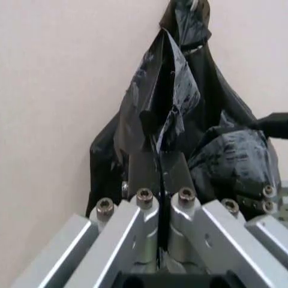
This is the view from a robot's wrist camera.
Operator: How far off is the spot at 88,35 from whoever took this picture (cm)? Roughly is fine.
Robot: 28 cm
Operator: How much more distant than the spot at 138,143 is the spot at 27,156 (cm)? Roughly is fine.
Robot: 13 cm
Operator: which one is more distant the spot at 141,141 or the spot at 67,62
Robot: The spot at 67,62
